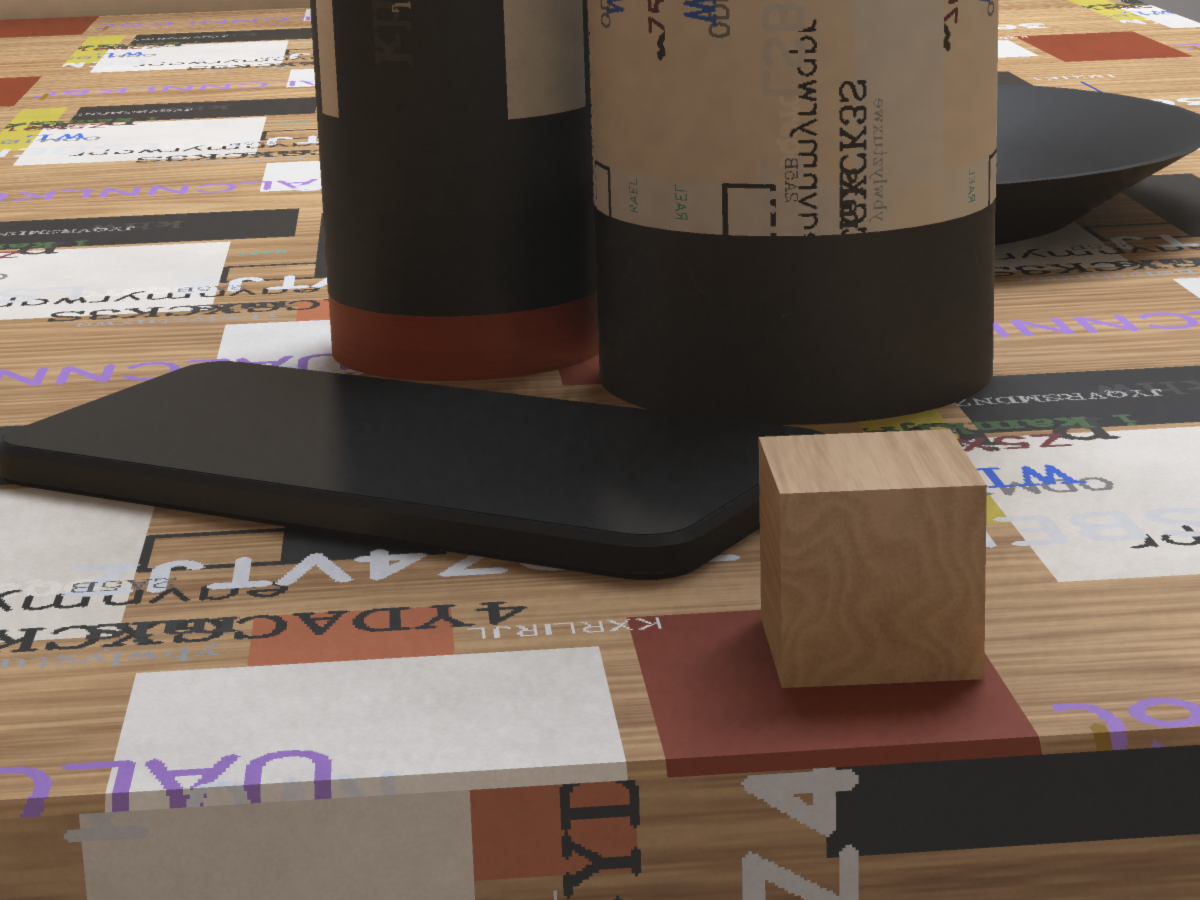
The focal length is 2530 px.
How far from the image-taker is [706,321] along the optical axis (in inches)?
20.71

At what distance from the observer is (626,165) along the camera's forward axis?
53.2 cm

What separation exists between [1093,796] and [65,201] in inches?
20.31

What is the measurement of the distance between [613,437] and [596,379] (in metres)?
0.077

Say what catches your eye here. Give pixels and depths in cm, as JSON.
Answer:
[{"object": "cube", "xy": [872, 558], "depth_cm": 38.0}]

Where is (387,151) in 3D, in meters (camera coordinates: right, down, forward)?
(-0.047, -0.066, 0.559)

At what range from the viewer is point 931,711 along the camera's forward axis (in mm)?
375

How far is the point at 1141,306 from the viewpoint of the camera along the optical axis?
620 mm

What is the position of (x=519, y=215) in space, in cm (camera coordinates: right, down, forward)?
(-1.8, -5.2, 56.3)

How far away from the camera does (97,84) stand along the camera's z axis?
3.498 ft

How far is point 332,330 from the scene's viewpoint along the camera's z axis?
0.592 metres

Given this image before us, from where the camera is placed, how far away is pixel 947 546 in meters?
0.380

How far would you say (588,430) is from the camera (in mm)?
497

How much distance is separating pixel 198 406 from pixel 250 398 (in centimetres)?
1.1

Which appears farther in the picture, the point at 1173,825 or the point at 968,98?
the point at 968,98

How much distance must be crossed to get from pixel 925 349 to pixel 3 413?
0.201 metres

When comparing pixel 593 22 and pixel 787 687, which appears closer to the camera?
pixel 787 687

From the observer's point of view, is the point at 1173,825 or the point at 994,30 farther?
the point at 994,30
